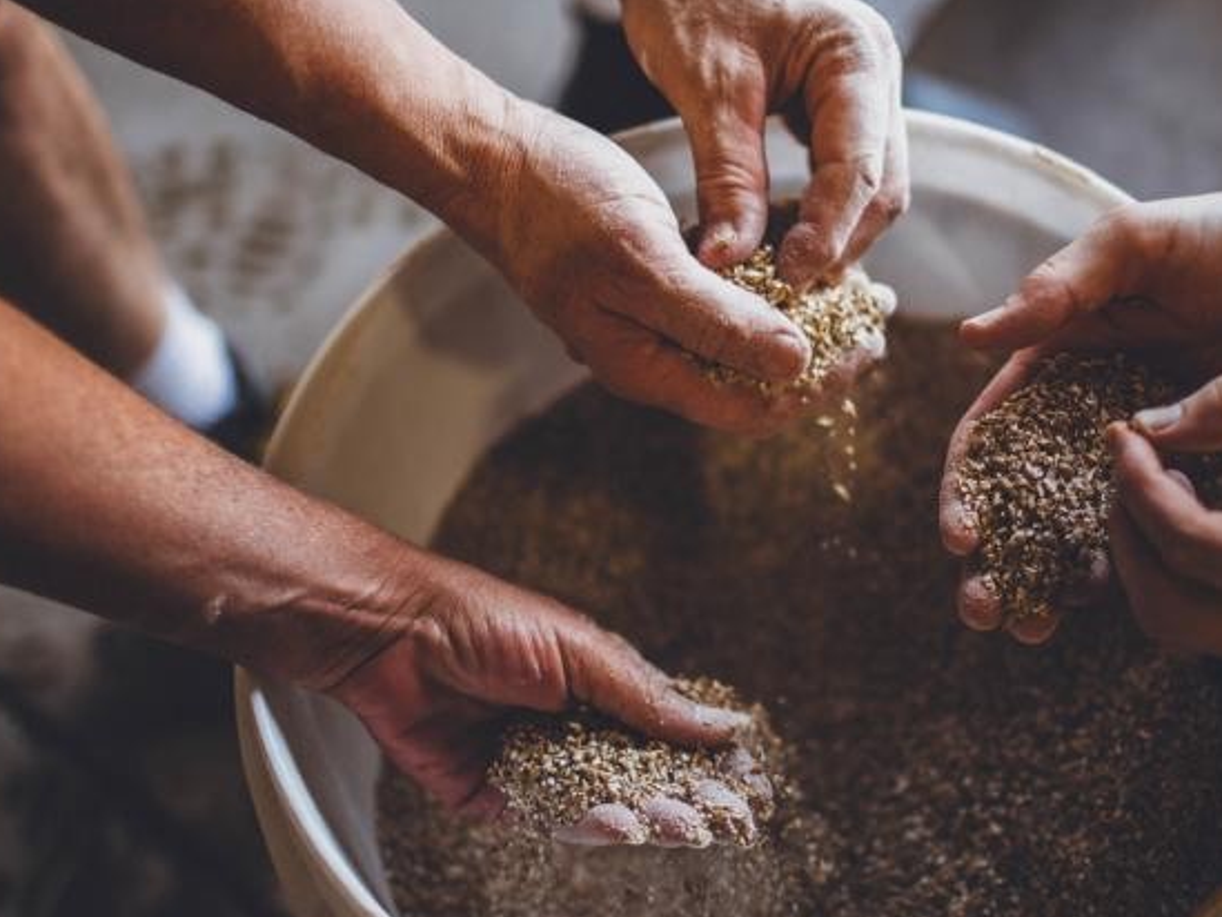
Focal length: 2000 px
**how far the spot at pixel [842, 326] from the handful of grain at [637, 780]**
It comes to 17.4cm.

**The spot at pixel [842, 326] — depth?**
It's about 70.7cm away.

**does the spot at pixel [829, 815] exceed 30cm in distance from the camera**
Yes.

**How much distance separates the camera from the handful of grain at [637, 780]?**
It's about 66.0cm away.

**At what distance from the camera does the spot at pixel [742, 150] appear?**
It's 72.7cm away.

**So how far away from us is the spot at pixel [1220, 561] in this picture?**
Estimated at 58.9cm.

